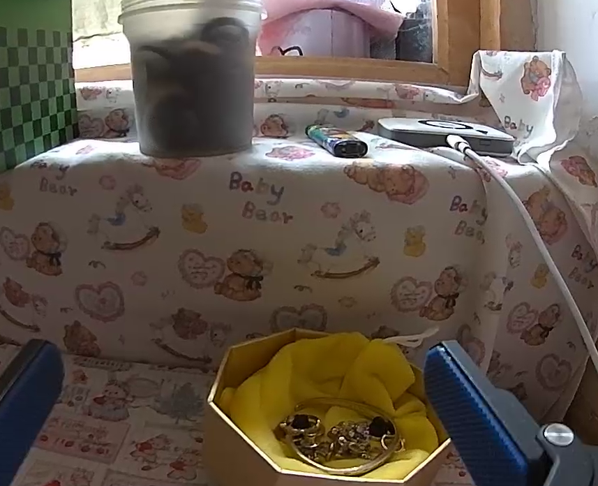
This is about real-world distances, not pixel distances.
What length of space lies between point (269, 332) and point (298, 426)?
0.269 ft

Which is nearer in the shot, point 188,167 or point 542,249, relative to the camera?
point 542,249

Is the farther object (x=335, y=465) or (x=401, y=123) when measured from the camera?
(x=401, y=123)

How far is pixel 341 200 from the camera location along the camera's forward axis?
0.777 feet

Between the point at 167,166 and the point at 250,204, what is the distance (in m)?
0.05

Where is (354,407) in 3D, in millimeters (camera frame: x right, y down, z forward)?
(33, 92, 228)

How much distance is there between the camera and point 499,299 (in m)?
0.24

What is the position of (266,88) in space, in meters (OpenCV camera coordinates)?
(-0.024, -0.123, 0.324)

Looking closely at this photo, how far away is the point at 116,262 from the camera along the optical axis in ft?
0.83

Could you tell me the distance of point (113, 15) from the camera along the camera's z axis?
0.28 meters

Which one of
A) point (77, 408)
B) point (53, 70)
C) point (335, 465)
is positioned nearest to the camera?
point (335, 465)

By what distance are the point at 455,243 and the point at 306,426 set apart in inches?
5.55

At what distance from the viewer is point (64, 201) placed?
23.5cm

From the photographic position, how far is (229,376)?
0.708 feet

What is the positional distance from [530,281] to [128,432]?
275 mm

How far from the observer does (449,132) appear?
0.885 ft

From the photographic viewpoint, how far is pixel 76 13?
28.2cm

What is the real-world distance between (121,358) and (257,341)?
115mm

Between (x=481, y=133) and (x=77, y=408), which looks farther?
(x=481, y=133)

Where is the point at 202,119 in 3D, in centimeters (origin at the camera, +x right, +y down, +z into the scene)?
(-5.7, -7.4, 24.3)

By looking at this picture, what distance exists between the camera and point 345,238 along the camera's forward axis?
243 mm

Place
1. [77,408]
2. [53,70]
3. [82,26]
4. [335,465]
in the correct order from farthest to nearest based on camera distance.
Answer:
1. [82,26]
2. [53,70]
3. [77,408]
4. [335,465]
